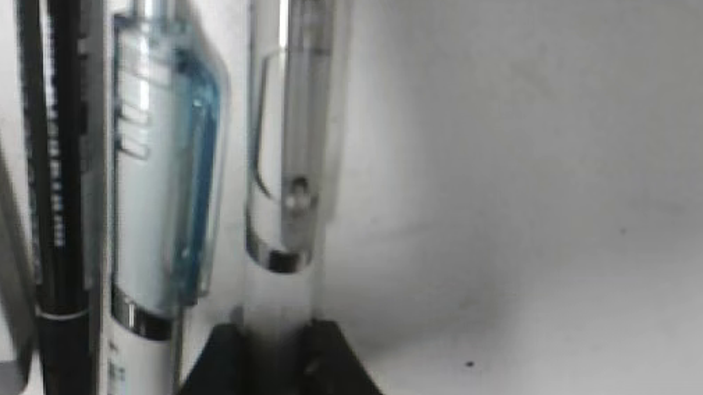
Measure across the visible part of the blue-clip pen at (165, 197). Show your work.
Real span ~ 1.6 cm
Edge pixels: (110, 196), (217, 198)
Span in pixels = sqrt((217 - 110)**2 + (198 - 196)**2) = 107 px
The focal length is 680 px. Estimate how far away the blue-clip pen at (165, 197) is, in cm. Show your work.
Depth = focal length * real span / span in pixels = 680 * 1.6 / 107 = 10.2 cm
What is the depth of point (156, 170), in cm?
10.1
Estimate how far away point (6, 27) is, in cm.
9.8
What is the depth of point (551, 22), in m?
0.096
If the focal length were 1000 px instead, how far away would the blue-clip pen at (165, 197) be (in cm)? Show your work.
Depth = focal length * real span / span in pixels = 1000 * 1.6 / 107 = 15.0 cm
